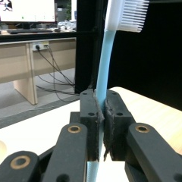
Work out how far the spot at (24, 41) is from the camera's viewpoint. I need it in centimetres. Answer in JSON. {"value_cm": 102.5}
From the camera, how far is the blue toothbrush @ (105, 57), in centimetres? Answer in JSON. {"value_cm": 9.1}
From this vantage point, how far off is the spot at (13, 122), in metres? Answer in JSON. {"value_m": 1.533}
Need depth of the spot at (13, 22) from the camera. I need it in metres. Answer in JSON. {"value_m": 1.661}
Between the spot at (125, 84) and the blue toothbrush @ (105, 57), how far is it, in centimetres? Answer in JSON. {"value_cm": 139.6}
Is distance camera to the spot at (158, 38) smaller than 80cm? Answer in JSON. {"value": false}
